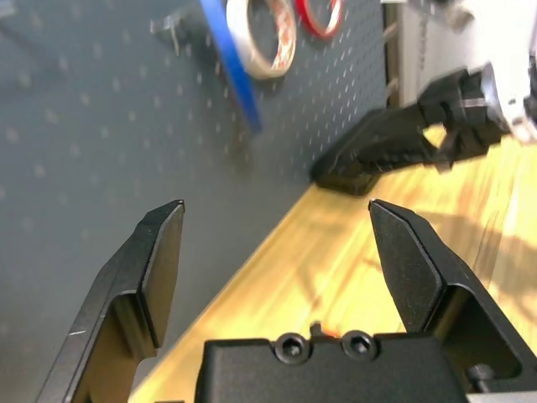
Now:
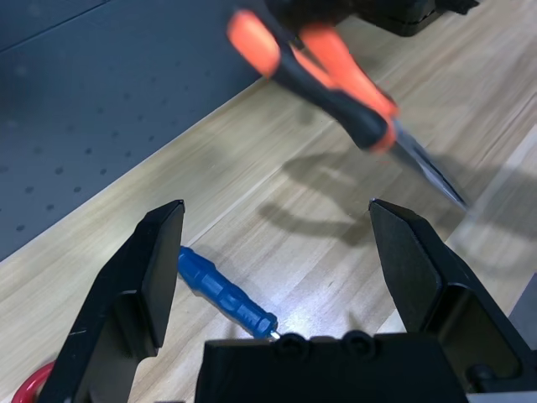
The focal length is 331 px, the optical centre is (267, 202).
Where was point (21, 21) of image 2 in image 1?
[42, 300]
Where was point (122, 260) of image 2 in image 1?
on the gripper
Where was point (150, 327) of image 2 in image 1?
on the gripper
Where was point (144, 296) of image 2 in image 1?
on the gripper
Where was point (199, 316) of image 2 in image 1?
out of view
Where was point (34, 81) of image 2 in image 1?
[46, 344]
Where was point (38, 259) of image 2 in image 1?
out of view
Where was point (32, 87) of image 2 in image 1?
[43, 350]
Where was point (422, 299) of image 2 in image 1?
on the gripper
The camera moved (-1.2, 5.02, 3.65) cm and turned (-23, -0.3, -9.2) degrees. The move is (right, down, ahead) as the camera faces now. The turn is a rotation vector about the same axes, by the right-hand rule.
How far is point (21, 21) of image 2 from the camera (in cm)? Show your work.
Match in image 1: (42, 300)
Lens distortion: small
With the camera's turn undone = (42, 300) rotated by (23, 0.3, 9.2) degrees = (46, 128)
Parallax in y = 128 - 21 = 107 px
Pixels from centre = 128 - 202 = -74 px
Depth = (focal length · move down - pixels from centre · move ahead) / parallax = (331 · 5.02 - (-74) · 3.65) / 107 = (1661.62 - (-270.1)) / 107 = 1931.72 / 107 = 18.1 cm
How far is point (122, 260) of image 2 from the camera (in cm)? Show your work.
Match in image 1: it moves with the camera, so can't triangulate
Depth by eye ≈ 8.7 cm
